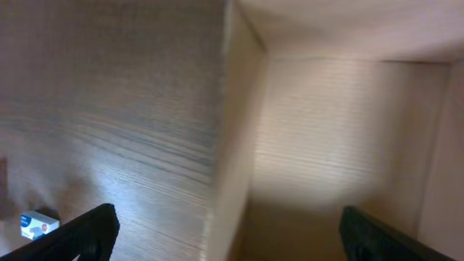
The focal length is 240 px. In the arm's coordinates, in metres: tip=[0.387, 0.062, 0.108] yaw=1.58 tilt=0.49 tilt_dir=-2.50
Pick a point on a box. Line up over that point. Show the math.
Box: pixel (39, 224)
Where the gripper would land: (270, 164)
Error right in the image ≈ -0.282 m
Error up in the image ≈ -0.090 m
Image right, in the arm's axes = (cos(yaw), sin(yaw)) = (cos(1.58), sin(1.58)) = (-0.009, 1.000)
Image up, in the arm's axes = (-sin(yaw), cos(yaw)) = (-1.000, -0.009)
Move = error right · image right + error up · image up = -0.282 · (-0.009, 1.000) + (-0.090) · (-1.000, -0.009) = (0.093, -0.281) m
New position = tip + move = (0.387, 0.062) + (0.093, -0.281) = (0.480, -0.219) m
Distance to move = √(0.093² + (-0.281)²) = 0.296 m
Lined up to begin with (within 0.02 m)? 0.296 ≥ 0.02, so no
